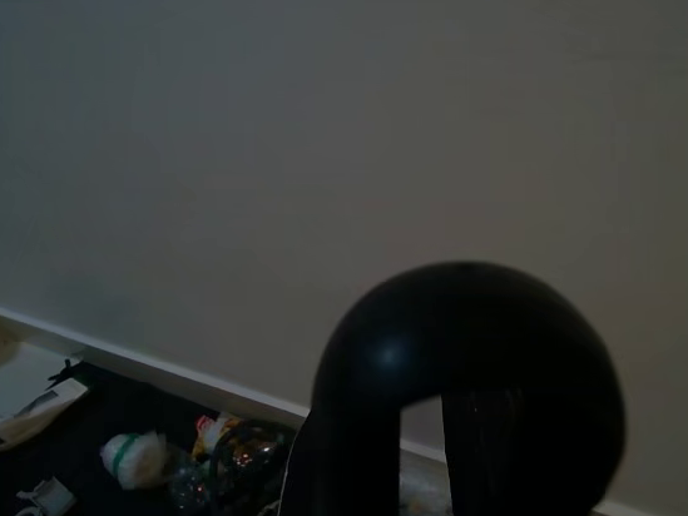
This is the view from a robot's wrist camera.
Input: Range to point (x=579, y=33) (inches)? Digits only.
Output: 10.5
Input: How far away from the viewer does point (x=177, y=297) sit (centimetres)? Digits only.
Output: 59.7
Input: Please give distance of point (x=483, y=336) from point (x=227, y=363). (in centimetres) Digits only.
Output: 60.2
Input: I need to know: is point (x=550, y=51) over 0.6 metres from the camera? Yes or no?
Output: no
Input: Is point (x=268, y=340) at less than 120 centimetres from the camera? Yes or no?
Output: yes
